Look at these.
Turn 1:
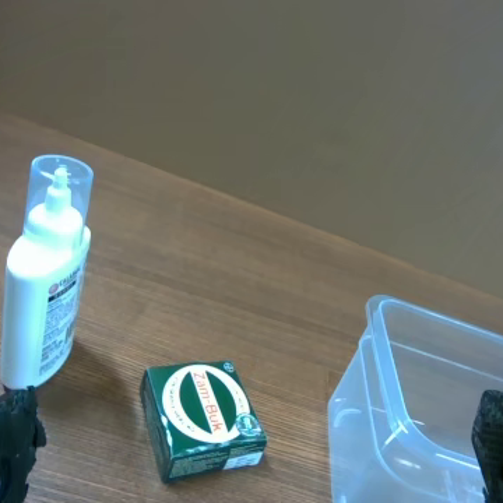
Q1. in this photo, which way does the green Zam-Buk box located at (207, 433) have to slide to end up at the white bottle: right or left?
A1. Left

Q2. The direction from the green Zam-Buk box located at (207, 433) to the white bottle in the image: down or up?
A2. Up

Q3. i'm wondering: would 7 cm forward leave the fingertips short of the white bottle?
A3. Yes

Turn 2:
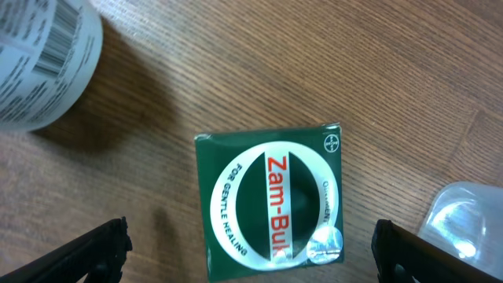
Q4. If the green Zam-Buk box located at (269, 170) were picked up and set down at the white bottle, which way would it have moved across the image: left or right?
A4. Left

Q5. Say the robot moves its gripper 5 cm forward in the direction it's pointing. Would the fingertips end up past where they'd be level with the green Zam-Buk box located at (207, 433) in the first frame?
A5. No

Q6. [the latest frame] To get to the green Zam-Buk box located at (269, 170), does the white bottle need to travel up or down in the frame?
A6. Down

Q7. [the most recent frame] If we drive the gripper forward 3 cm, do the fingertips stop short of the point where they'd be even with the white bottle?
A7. No

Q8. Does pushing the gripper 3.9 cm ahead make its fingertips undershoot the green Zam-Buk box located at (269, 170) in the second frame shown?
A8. No

